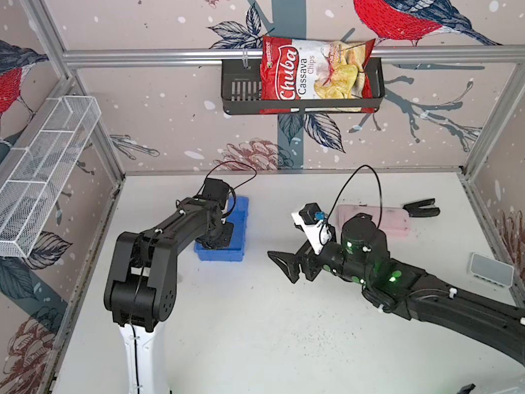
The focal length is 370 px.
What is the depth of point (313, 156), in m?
1.228
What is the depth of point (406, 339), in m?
0.882
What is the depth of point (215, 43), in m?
0.958
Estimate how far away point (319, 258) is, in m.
0.688
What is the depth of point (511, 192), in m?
1.102
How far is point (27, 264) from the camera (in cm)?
84.2
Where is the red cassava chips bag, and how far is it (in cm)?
(294, 68), 88.6 cm
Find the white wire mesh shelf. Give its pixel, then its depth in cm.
(38, 168), 81.4 cm
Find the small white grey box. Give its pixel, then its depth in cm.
(486, 268), 98.2 cm
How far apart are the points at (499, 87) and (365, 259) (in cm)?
77.7
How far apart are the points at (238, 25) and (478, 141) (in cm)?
83.0
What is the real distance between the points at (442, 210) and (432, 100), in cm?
32.8
